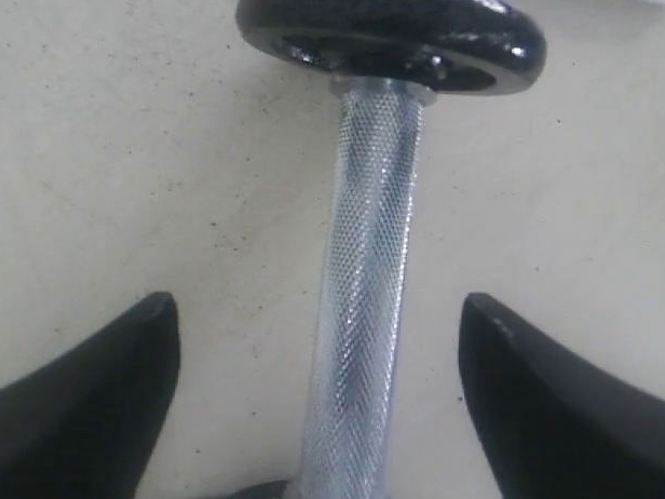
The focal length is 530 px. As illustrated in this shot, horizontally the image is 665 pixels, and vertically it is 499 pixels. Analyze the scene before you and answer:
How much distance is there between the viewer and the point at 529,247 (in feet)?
0.760

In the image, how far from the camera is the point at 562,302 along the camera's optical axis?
0.770 feet

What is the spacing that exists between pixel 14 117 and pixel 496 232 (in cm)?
18.6

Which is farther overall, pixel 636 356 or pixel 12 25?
pixel 636 356

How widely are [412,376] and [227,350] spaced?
0.074 m

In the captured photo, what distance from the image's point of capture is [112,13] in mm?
186

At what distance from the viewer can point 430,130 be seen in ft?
0.721

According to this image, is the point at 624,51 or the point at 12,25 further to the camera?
the point at 624,51

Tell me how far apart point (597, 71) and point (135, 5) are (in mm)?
201

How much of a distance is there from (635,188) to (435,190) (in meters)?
0.101

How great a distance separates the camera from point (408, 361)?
21.2 centimetres

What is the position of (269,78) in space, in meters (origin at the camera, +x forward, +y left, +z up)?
(0.201, 0.024, 0.065)

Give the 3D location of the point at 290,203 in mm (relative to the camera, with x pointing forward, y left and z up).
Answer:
(202, 16, 18)

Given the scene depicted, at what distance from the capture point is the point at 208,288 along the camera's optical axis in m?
0.192

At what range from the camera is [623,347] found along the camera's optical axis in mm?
243

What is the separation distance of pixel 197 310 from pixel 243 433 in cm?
4.7

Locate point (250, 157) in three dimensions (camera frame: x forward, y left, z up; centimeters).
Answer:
(19.9, 3.1, 3.5)

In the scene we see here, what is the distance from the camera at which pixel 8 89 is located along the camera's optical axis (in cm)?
17.6

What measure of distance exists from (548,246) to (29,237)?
0.203 meters

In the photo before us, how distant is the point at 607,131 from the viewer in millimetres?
244
